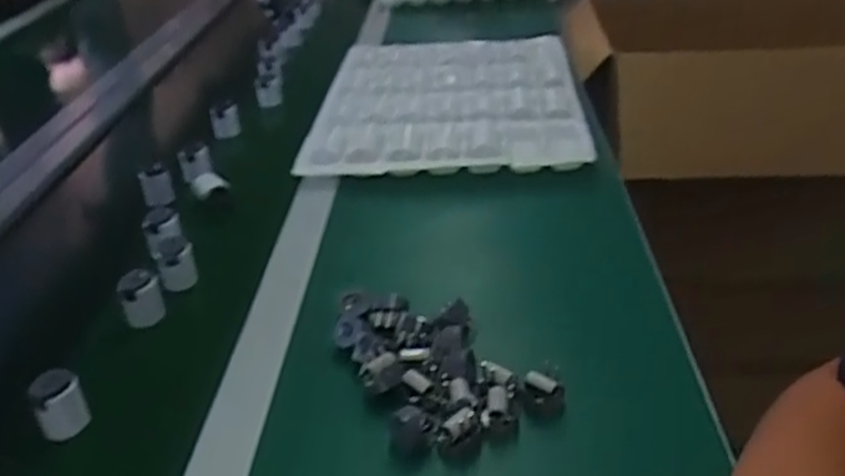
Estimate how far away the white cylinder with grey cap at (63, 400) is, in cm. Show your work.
Edge pixels: (47, 370), (71, 438)
Physical size ≈ 5.0 cm
Size in the image = √((71 - 47)² + (438 - 370)²) = 72 px
Focal length ≈ 810 px
Distance from the camera = focal length · physical size / size in the image = 810 · 5.0 / 72 = 56.2 cm
